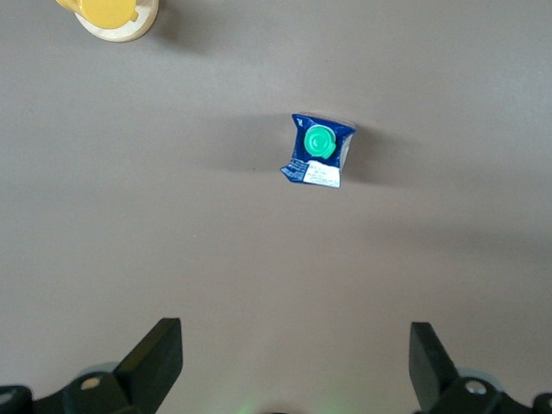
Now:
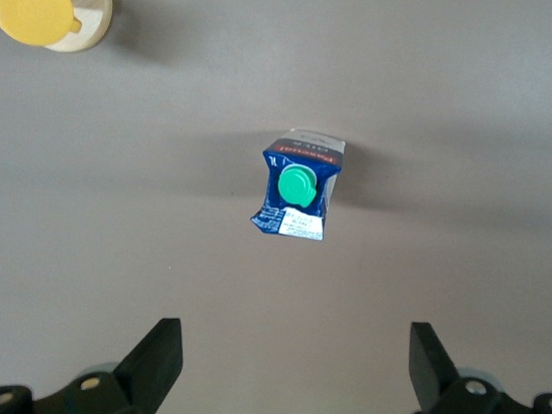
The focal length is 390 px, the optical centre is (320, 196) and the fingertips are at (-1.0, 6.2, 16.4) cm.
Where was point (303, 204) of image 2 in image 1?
[324, 156]
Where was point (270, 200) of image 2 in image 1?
[297, 154]
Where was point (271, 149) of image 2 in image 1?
[299, 114]
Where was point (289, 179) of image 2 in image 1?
[313, 136]
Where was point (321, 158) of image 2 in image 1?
[338, 123]
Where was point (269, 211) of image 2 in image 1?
[296, 162]
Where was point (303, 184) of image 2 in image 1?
[324, 140]
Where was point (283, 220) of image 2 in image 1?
[306, 171]
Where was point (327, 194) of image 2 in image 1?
[343, 153]
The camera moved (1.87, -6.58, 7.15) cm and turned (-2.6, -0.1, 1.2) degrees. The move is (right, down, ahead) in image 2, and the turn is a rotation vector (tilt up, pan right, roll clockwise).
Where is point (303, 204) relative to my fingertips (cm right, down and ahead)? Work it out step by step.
In image 1: (324, 156)
Lens distortion: small
Corrected for the turn = (324, 156) rotated by (2.6, 0.1, -1.2) degrees = (324, 138)
Parallax in y = 138 - 204 = -66 px
Pixels from centre = 138 - 196 = -58 px
Depth = (focal length * move down - pixels from centre * move ahead) / parallax = (390 * (-6.58) - (-58) * 7.15) / (-66) = (-2566.2 - (-414.7)) / (-66) = -2151.5 / (-66) = 32.6 cm
Right of the camera = (x - centre x) * depth / focal length = (303 - 320) * 32.6 / 390 = -1.4 cm
Down from the camera = (y - centre y) * depth / focal length = (204 - 196) * 32.6 / 390 = 0.7 cm
From the fingertips = (right, down, depth) - fingertips = (-1.4, 0.7, 32.6) - (-1.0, 6.2, 16.4) = (-0.4, -5.5, 16.2) cm
Would the fingertips close on that exact spot? no
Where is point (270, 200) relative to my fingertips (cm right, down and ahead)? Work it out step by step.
In image 1: (297, 154)
Lens distortion: small
Corrected for the turn = (297, 154) rotated by (2.6, 0.1, -1.2) degrees = (296, 136)
Parallax in y = 136 - 200 = -64 px
Pixels from centre = 136 - 196 = -60 px
Depth = (focal length * move down - pixels from centre * move ahead) / parallax = (390 * (-6.58) - (-60) * 7.15) / (-64) = (-2566.2 - (-429)) / (-64) = -2137.2 / (-64) = 33.4 cm
Right of the camera = (x - centre x) * depth / focal length = (270 - 320) * 33.4 / 390 = -4.3 cm
Down from the camera = (y - centre y) * depth / focal length = (200 - 196) * 33.4 / 390 = 0.3 cm
From the fingertips = (right, down, depth) - fingertips = (-4.3, 0.3, 33.4) - (-1.0, 6.2, 16.4) = (-3.3, -5.9, 17.0) cm
Would the fingertips close on that exact spot? no
